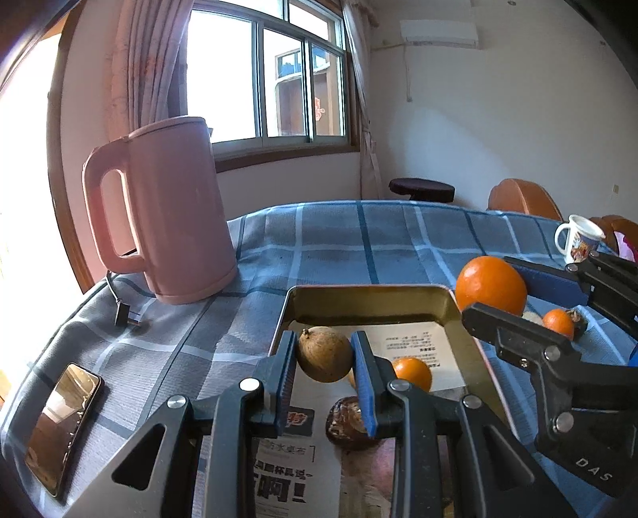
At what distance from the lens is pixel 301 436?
0.138m

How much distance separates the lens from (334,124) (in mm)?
2007

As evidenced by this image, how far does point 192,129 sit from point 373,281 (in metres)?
0.294

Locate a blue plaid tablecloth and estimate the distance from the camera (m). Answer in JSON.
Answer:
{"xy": [359, 238], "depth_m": 0.374}

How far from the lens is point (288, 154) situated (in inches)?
55.74

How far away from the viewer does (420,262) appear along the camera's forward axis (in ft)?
1.097

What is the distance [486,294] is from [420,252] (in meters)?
0.271

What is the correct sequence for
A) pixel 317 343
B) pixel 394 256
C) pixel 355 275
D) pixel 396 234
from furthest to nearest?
pixel 396 234 > pixel 394 256 > pixel 355 275 > pixel 317 343

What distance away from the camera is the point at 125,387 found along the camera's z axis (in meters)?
0.159

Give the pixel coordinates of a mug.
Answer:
[577, 241]

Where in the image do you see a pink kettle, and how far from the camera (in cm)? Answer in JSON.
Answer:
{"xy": [167, 210], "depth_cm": 23.6}

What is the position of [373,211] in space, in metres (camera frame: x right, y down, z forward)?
(0.089, -0.108, 0.404)

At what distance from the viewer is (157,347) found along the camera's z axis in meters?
0.207

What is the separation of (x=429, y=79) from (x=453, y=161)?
92.5cm

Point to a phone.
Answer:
[64, 426]

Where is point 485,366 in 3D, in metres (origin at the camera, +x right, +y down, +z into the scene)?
(0.109, 0.061, 0.128)

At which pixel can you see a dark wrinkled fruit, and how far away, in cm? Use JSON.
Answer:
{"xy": [344, 422], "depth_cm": 13.0}

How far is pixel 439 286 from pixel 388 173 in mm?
2611

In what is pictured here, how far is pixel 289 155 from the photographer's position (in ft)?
4.676

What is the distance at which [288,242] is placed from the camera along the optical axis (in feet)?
1.246

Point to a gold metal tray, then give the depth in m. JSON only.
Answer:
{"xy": [370, 297], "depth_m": 0.223}

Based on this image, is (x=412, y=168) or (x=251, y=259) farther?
(x=412, y=168)

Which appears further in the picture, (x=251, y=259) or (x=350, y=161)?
(x=350, y=161)
